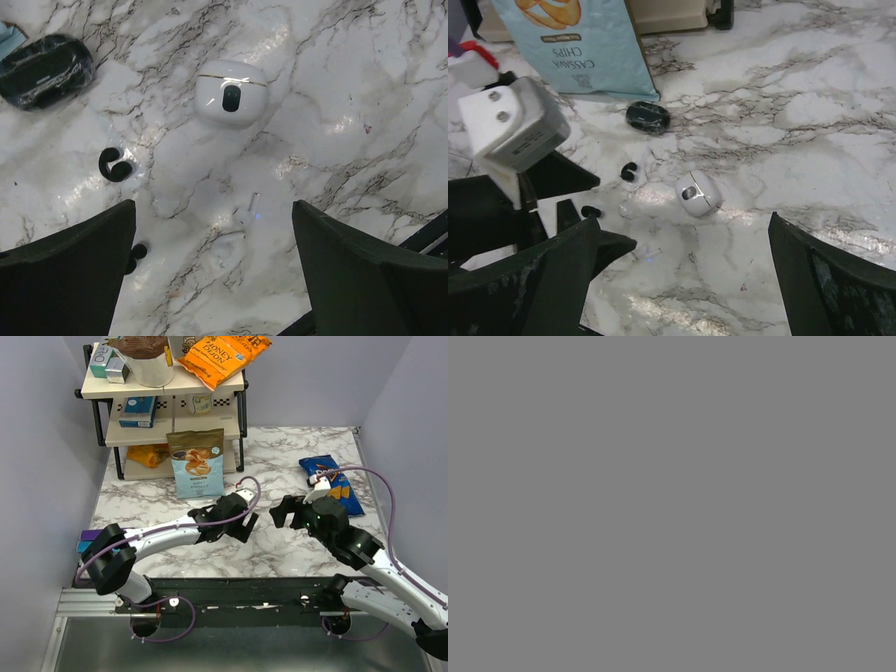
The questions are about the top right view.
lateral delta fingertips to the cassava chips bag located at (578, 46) Left: 13.8 cm.
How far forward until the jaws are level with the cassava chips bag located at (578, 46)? 29.4 cm.
